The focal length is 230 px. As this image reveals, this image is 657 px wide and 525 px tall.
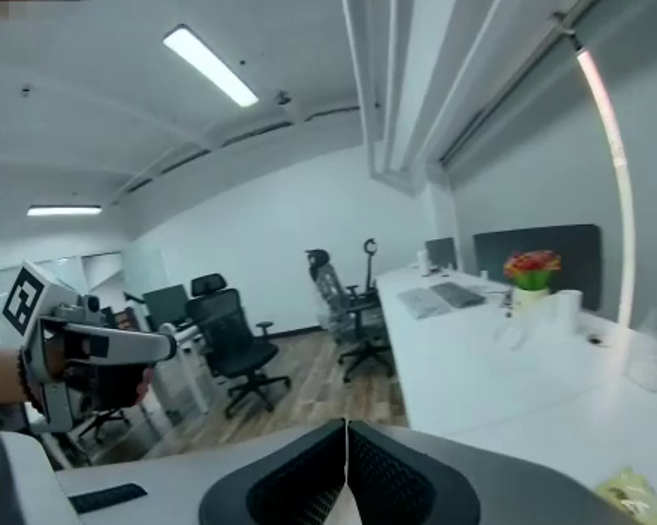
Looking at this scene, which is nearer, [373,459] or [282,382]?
[373,459]

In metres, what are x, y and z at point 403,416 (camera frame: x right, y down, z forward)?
(0.458, 0.933, 1.135)

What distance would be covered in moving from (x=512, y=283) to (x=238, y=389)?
86.36 inches

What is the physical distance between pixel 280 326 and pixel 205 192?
250.3 cm

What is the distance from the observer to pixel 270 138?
334.1 cm

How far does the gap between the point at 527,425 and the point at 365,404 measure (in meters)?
1.390

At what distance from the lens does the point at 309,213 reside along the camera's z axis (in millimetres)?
3230

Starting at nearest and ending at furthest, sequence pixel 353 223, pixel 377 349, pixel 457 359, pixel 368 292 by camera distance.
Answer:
pixel 457 359 → pixel 377 349 → pixel 368 292 → pixel 353 223

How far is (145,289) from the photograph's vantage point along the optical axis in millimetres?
3833

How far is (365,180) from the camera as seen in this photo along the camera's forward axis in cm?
308.9

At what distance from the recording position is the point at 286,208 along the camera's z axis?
10.799 ft

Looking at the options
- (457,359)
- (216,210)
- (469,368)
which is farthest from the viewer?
(216,210)

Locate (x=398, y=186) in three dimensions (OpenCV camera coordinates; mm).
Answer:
(932, -1059, 3009)

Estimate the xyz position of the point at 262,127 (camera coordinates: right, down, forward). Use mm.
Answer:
(-1013, -2099, 3347)

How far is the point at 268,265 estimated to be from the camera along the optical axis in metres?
3.365

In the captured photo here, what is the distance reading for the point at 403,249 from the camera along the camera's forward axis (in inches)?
117.52

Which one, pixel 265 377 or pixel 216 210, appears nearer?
pixel 265 377

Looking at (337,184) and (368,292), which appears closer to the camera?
(368,292)

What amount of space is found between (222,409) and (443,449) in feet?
7.446

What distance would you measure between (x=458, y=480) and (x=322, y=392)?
6.203 feet

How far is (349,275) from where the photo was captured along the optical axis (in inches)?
123.76

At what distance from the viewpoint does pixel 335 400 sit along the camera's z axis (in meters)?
1.495

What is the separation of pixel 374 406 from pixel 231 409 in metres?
1.175
